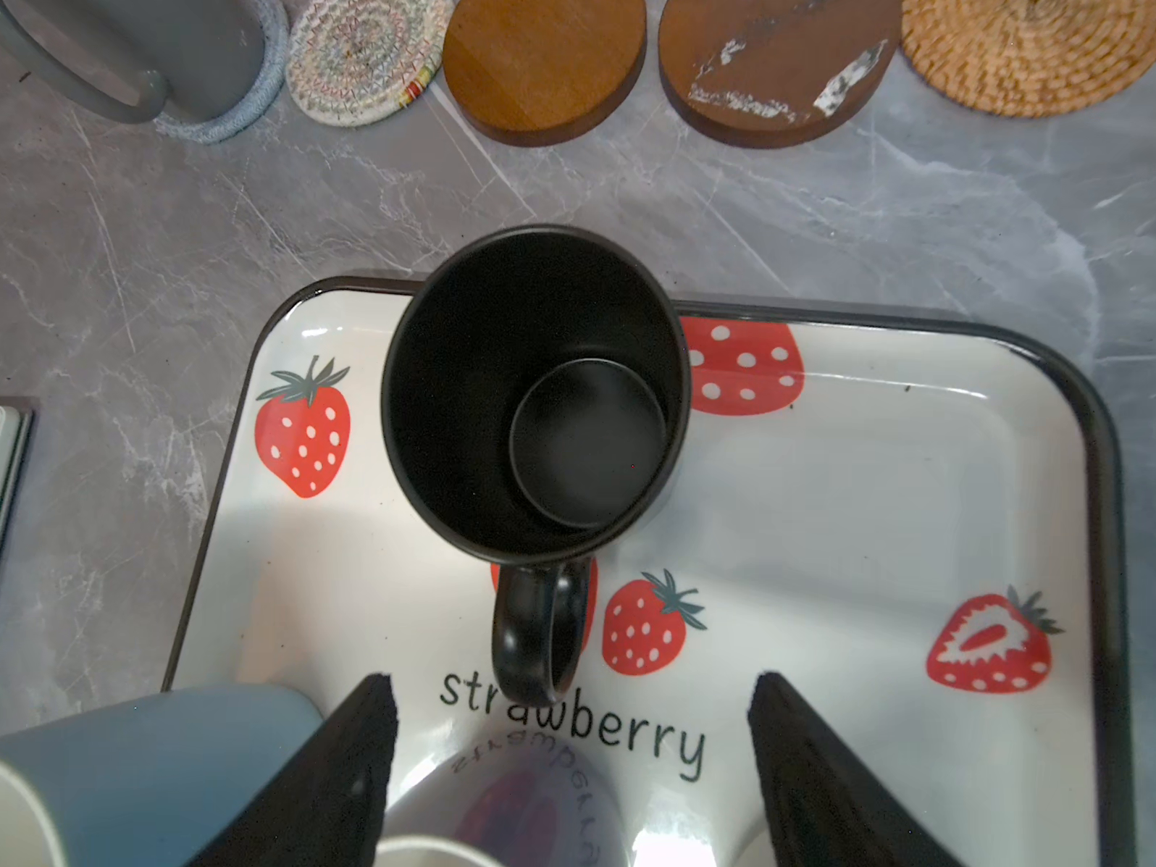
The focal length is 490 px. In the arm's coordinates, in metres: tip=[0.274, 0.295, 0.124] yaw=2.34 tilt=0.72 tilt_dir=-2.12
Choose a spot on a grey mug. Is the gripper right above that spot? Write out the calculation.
Grey mug: at (184, 49)
Going straight down, the gripper lands at: (631, 614)
Offset right in the picture ≈ -0.225 m
Offset up in the picture ≈ 0.264 m
Picture right, in the arm's axes = (cos(yaw), sin(yaw)) = (cos(2.34), sin(2.34)) = (-0.696, 0.718)
Picture up, in the arm's axes = (-sin(yaw), cos(yaw)) = (-0.718, -0.696)
Move = offset right * picture right + offset up * picture up = -0.225 * (-0.696, 0.718) + 0.264 * (-0.718, -0.696) = (-0.033, -0.345) m
Target = tip + move = (0.274, 0.295) + (-0.033, -0.345) = (0.241, -0.050) m
Length of the move = sqrt((-0.033)^2 + (-0.345)^2) = 0.347 m
Lined up (within 0.02 m)? 0.347 >= 0.02, so no
